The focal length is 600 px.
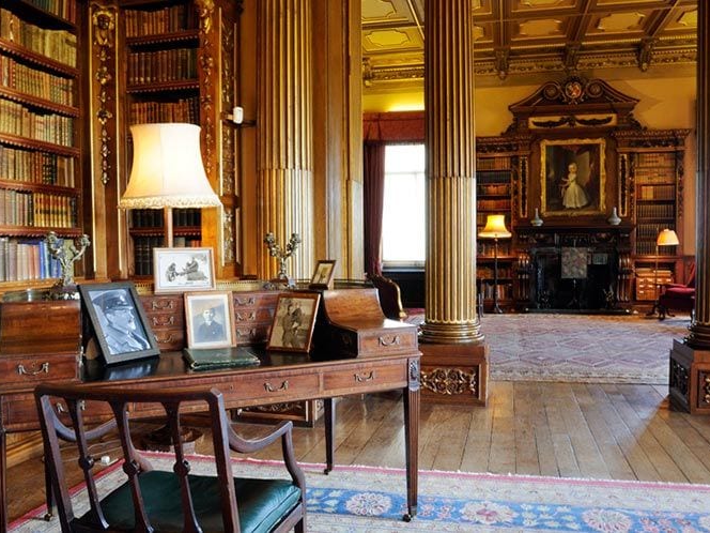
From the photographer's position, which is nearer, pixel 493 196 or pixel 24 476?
pixel 24 476

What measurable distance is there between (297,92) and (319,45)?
66 cm

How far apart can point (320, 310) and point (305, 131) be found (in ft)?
6.06

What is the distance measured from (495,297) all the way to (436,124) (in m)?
6.36

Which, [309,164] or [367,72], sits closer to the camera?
[309,164]

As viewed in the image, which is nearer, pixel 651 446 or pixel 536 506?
pixel 536 506

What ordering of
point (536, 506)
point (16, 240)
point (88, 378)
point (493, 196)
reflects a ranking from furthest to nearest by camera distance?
point (493, 196), point (16, 240), point (536, 506), point (88, 378)

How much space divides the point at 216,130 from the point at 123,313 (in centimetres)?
228

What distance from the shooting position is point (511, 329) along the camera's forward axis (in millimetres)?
8419

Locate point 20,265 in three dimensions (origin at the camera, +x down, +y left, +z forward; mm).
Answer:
(-4, 2222, 4031)

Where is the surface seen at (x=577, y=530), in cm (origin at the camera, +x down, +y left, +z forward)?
(110, -93, 245)

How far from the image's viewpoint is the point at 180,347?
98.0 inches

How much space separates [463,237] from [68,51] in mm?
3176

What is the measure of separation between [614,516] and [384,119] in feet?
30.3

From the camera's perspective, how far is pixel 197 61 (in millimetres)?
4409

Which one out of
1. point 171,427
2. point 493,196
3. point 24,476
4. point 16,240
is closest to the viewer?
point 171,427

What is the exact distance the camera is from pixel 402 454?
11.2ft

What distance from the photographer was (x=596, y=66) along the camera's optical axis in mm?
10296

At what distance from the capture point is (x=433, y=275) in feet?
15.1

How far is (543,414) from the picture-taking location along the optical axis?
4168 mm

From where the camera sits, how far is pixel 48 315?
7.42 feet

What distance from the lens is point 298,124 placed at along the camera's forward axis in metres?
4.11

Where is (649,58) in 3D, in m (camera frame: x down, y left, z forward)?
(-3.54, -5.01, 9.97)
